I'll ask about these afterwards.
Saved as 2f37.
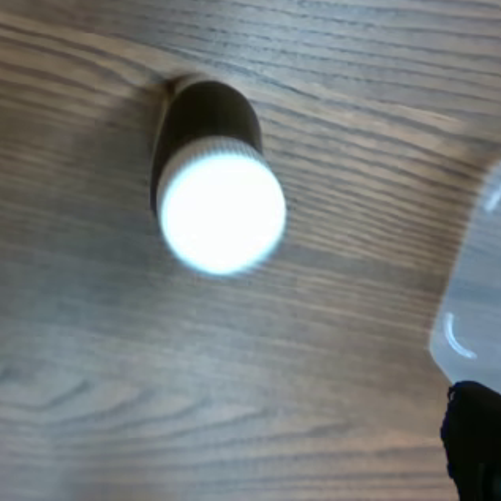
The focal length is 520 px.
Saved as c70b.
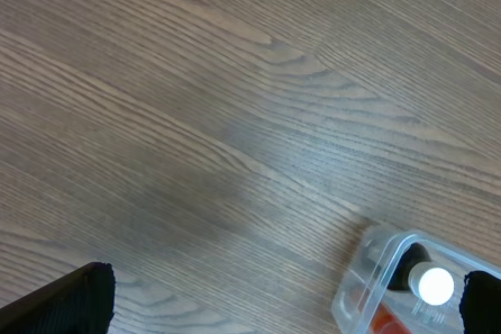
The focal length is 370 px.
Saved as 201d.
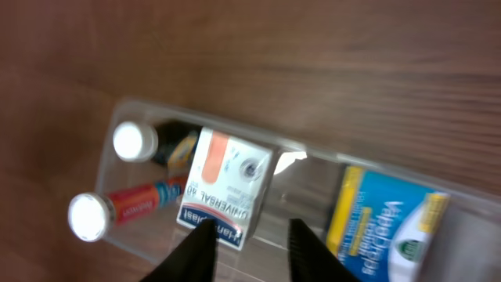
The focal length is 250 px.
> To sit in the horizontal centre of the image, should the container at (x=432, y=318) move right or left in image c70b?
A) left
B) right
A) left
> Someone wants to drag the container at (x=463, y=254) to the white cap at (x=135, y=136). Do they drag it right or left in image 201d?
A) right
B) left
B) left
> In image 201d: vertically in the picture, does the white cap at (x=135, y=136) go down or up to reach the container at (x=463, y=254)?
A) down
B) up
A) down
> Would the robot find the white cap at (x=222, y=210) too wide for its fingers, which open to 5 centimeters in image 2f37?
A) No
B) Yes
A) No
